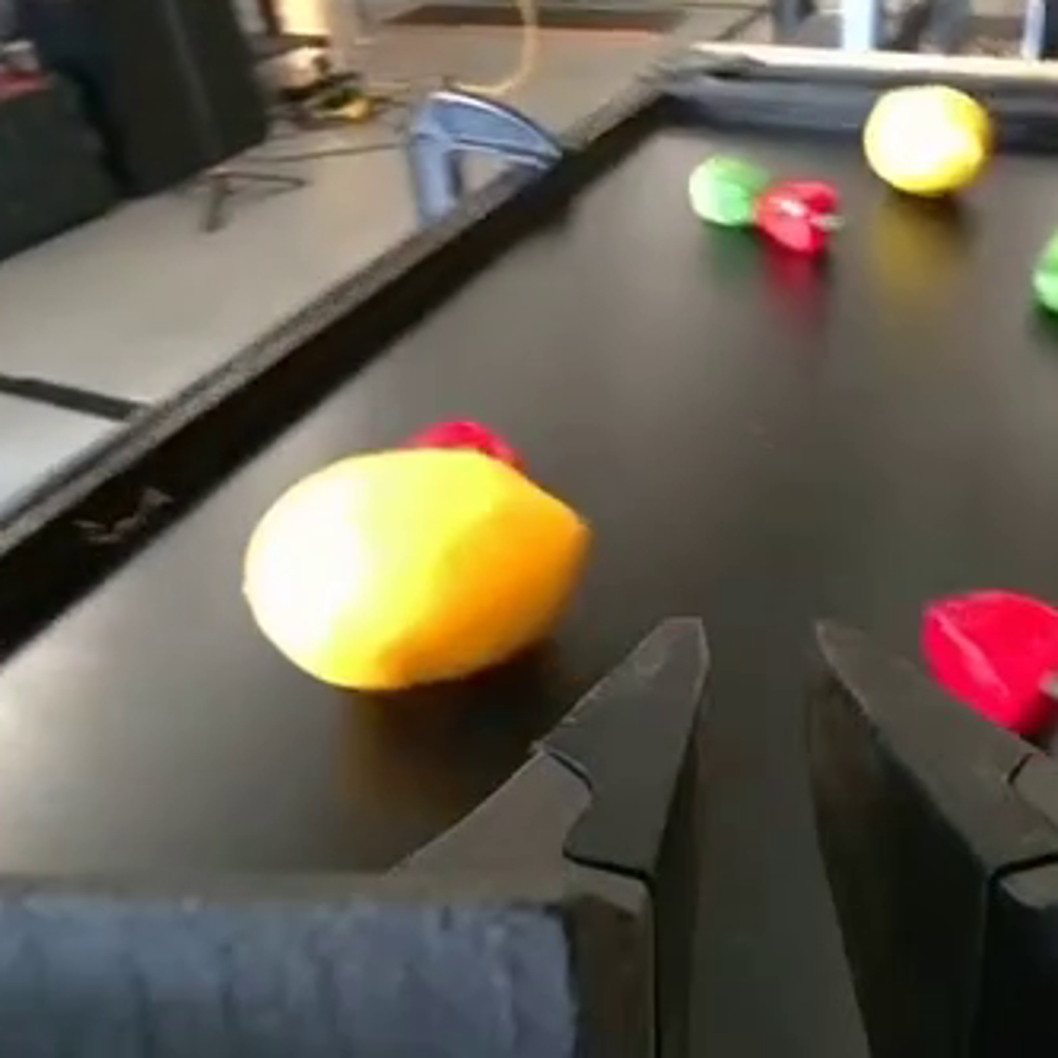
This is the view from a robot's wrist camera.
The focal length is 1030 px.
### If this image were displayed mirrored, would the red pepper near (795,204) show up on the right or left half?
Left.

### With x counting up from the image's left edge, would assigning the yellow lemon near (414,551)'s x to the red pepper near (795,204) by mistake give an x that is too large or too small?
Too small.

